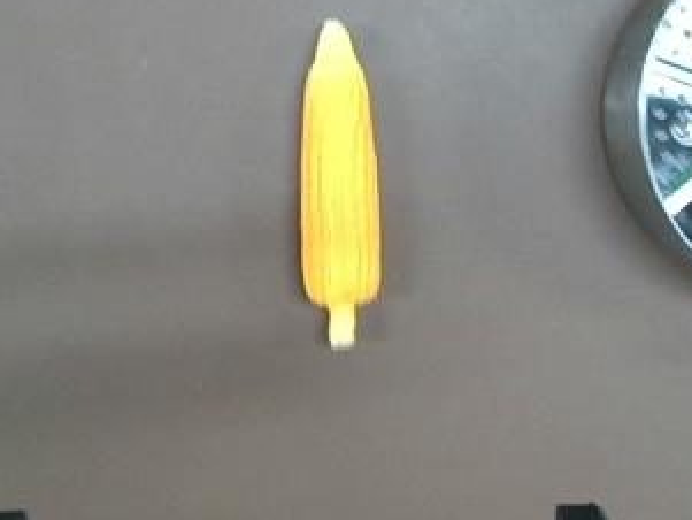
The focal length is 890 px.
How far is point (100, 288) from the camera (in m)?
0.599
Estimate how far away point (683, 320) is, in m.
0.600
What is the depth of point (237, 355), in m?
0.604
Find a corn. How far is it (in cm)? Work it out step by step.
Pixel: (336, 169)
Edges: (341, 24), (341, 348)
Apparent size = 348 - 24 = 324 px
True size ~ 20.7 cm
Depth = focal length * true size / apparent size = 890 * 20.7 / 324 = 56.9 cm
